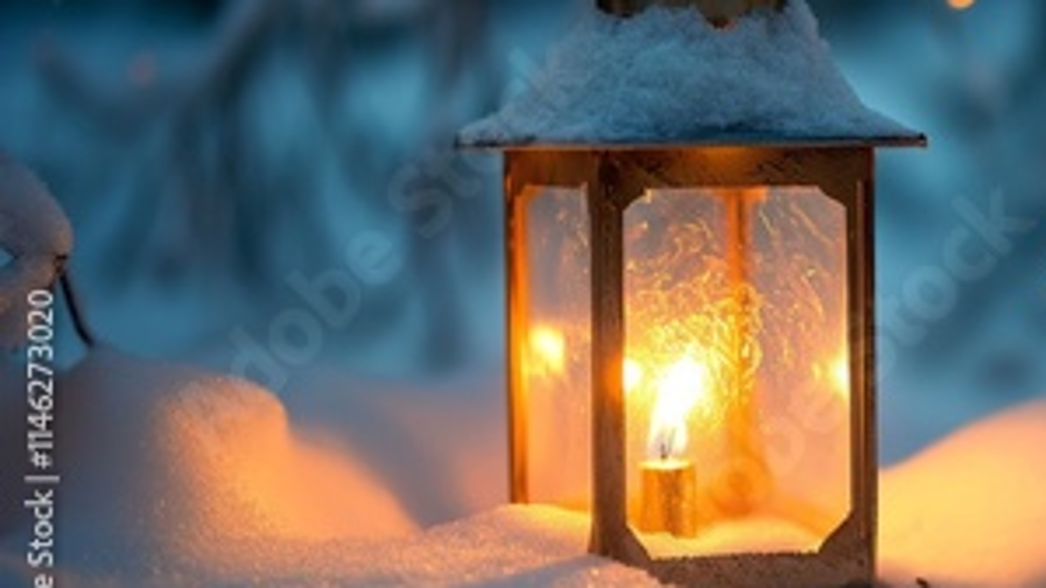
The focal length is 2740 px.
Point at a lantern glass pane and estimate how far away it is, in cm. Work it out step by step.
Pixel: (736, 369)
Edge pixels: (736, 551), (739, 187)
Apparent size = sqrt((739 - 736)**2 + (551 - 187)**2) = 364 px
True size ~ 17.2 cm
Distance = focal length * true size / apparent size = 2740 * 17.2 / 364 = 129.5 cm
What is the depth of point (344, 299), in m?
1.647
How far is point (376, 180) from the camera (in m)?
1.654
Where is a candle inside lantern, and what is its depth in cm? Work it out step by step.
Pixel: (669, 449)
Edge pixels: (666, 530), (680, 358)
Apparent size = sqrt((680 - 666)**2 + (530 - 358)**2) = 173 px
True size ~ 8.1 cm
Distance = focal length * true size / apparent size = 2740 * 8.1 / 173 = 128.3 cm
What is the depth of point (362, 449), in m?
1.461
